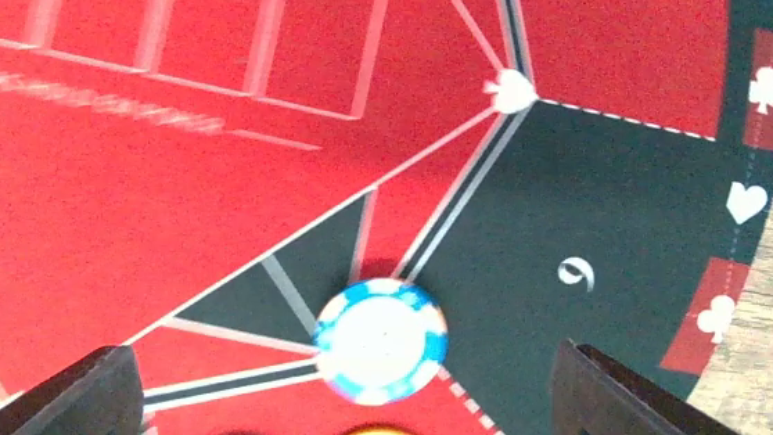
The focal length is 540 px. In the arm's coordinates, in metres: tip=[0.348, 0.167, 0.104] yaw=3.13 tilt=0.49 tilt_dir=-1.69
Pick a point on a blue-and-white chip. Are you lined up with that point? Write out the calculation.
Blue-and-white chip: pixel (380, 335)
Spot straight below the gripper: (328, 299)
Gap right in the picture ≈ 0.017 m
Gap up in the picture ≈ -0.012 m
Picture right, in the arm's axes = (cos(yaw), sin(yaw)) = (cos(3.13), sin(3.13)) = (-1.000, 0.012)
Picture up, in the arm's axes = (-sin(yaw), cos(yaw)) = (-0.012, -1.000)
Move = gap right * picture right + gap up * picture up = 0.017 * (-1.000, 0.012) + (-0.012) * (-0.012, -1.000) = (-0.017, 0.012) m
Target = tip + move = (0.348, 0.167) + (-0.017, 0.012) = (0.331, 0.179) m
Length of the move = sqrt((-0.017)^2 + 0.012^2) = 0.021 m
Lined up (within 0.02 m)? 0.021 >= 0.02, so no
